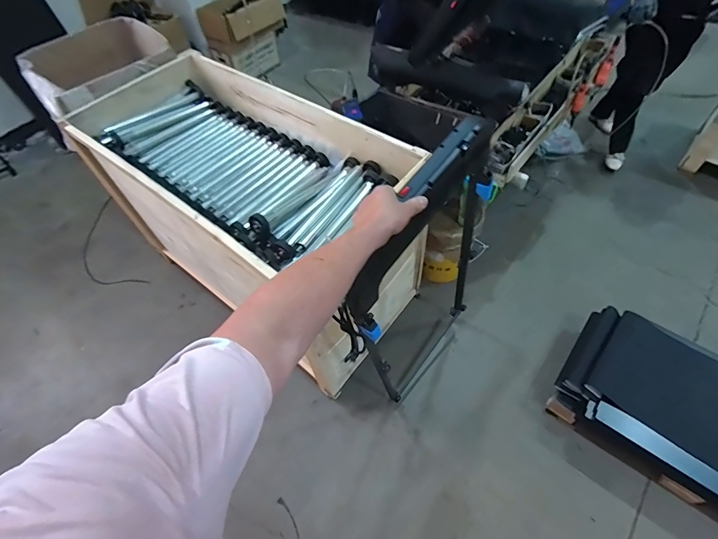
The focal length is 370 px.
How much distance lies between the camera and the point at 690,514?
130.0cm

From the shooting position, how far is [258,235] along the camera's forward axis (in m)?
1.139

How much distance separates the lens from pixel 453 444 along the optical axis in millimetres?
1493

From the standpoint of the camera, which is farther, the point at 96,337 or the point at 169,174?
the point at 96,337

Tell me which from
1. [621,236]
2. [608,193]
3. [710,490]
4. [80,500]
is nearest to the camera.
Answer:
[80,500]

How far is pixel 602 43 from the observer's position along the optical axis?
1.924m

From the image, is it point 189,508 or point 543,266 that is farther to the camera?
point 543,266

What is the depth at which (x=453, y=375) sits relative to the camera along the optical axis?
1619 millimetres

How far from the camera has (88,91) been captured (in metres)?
1.488

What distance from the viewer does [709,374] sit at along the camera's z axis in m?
1.380

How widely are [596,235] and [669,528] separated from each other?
124.5 cm

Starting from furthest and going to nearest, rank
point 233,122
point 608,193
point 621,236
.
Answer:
1. point 608,193
2. point 621,236
3. point 233,122

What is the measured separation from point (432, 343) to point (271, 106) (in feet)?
4.053

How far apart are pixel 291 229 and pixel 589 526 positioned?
141.8 cm

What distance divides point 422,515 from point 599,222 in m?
1.651

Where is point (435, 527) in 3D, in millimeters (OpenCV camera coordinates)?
(273, 917, 1330)

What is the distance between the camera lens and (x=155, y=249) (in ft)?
6.738

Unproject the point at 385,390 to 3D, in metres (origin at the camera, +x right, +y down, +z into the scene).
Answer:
(0.110, 0.495, 1.533)

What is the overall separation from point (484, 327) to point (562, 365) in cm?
34.4

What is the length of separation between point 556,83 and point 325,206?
1.402 m

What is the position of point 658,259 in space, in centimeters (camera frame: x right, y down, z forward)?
(144.5, -4.7, 180.4)

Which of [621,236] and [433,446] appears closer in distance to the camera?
[433,446]

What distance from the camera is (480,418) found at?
1.525 m
